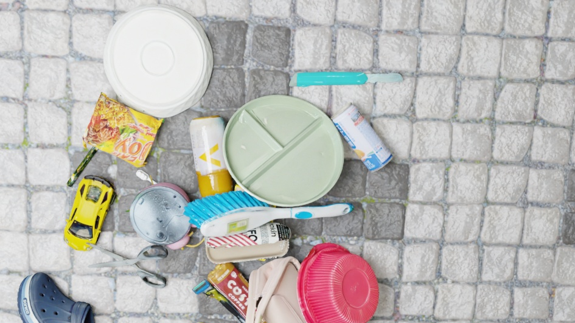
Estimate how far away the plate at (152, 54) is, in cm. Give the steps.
Edge pixels: (158, 4), (158, 118)
Physical size parallel to the image plane ≈ 21.0 cm
Size in pixels = 118 - 4 = 114 px
Focal length ≈ 560 px
Depth = focal length × physical size / size in pixels = 560 × 21.0 / 114 = 103.2 cm
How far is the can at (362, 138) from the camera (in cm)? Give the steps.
Edge pixels: (342, 110), (383, 167)
Physical size parallel to the image plane ≈ 13.5 cm
Size in pixels = √((383 - 342)² + (167 - 110)²) = 70 px
Depth = focal length × physical size / size in pixels = 560 × 13.5 / 70 = 108.0 cm
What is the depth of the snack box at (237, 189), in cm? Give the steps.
Edge pixels: (234, 186), (265, 259)
Physical size parallel to the image plane ≈ 15.7 cm
Size in pixels = √((265 - 234)² + (259 - 186)²) = 79 px
Depth = focal length × physical size / size in pixels = 560 × 15.7 / 79 = 111.3 cm
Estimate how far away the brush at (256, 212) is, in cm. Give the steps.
Edge pixels: (200, 231), (352, 204)
Physical size parallel to the image plane ≈ 28.7 cm
Size in pixels = √((352 - 200)² + (231 - 204)²) = 154 px
Depth = focal length × physical size / size in pixels = 560 × 28.7 / 154 = 104.4 cm
